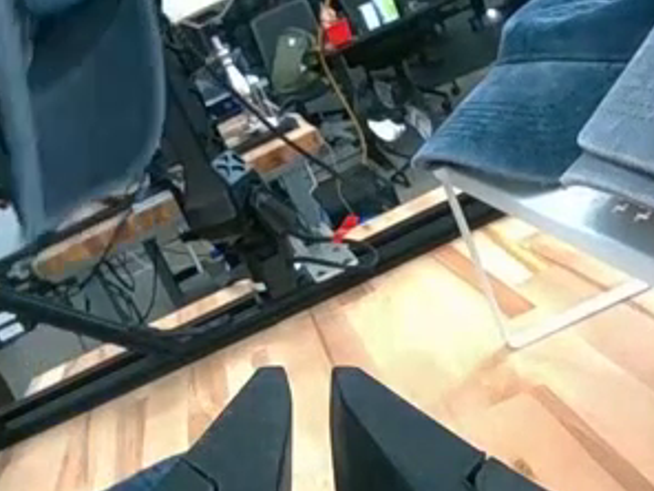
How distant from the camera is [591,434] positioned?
439mm

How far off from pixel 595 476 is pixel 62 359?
65.8cm

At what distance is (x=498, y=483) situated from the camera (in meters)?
0.07

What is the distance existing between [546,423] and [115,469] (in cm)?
37.2

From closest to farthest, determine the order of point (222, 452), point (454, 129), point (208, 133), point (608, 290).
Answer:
point (222, 452)
point (454, 129)
point (608, 290)
point (208, 133)

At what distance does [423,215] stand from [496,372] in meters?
0.33

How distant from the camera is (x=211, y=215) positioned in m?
0.72

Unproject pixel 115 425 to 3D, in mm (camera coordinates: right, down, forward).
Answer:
(-213, 181, 698)

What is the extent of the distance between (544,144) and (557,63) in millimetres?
40

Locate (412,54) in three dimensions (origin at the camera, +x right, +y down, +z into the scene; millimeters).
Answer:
(468, -1074, 4192)

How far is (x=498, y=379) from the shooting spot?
525 millimetres

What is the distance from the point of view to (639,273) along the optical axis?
0.28 m

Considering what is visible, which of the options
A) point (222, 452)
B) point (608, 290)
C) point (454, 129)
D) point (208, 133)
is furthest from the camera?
point (208, 133)

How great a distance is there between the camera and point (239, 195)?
0.73 meters

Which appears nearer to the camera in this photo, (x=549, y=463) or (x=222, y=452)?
(x=222, y=452)

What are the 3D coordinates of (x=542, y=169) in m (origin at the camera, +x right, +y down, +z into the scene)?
(0.105, -0.037, 0.370)

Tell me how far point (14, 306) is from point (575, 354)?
0.56m

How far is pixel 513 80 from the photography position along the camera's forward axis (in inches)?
15.14

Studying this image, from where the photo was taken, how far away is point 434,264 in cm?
75.0

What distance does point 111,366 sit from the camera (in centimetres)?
79.2

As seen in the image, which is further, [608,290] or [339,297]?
[339,297]

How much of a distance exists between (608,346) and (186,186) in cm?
41.9

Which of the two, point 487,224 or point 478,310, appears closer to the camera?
point 478,310
